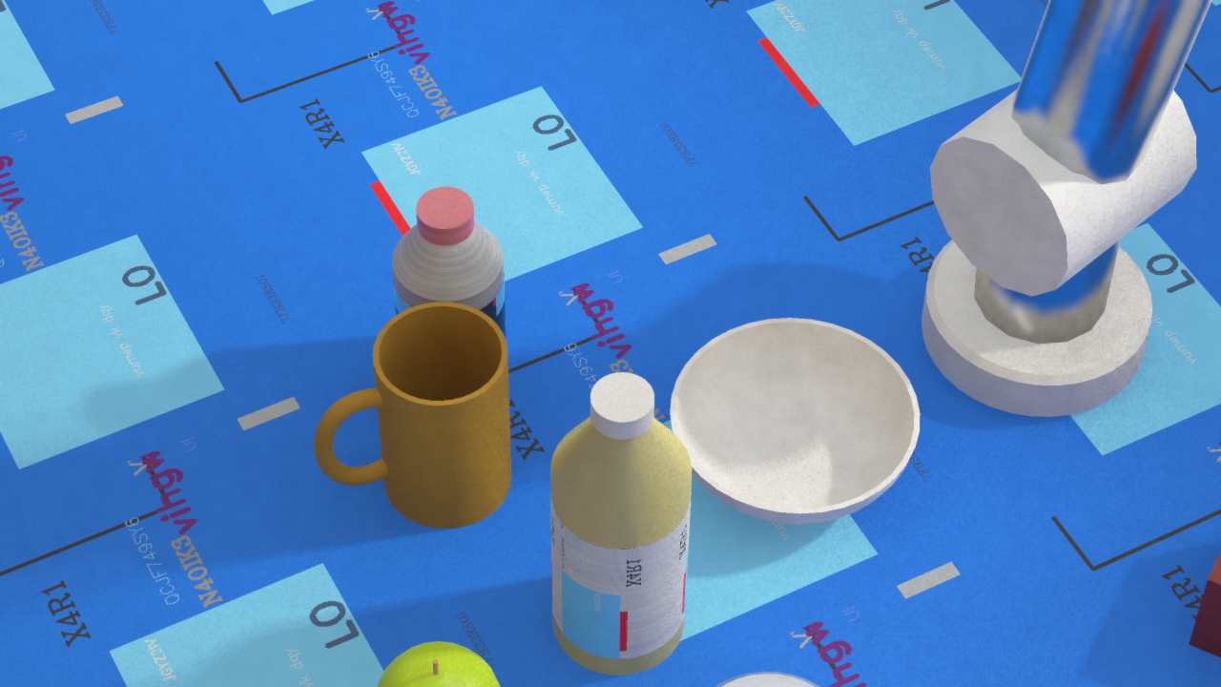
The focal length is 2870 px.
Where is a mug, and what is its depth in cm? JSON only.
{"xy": [433, 440], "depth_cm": 146.0}
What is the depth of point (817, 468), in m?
1.540
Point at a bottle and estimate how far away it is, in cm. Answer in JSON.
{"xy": [620, 532], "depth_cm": 136.6}
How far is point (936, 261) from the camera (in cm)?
159.8
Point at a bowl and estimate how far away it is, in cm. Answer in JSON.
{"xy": [795, 420], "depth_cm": 156.2}
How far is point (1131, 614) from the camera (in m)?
1.486
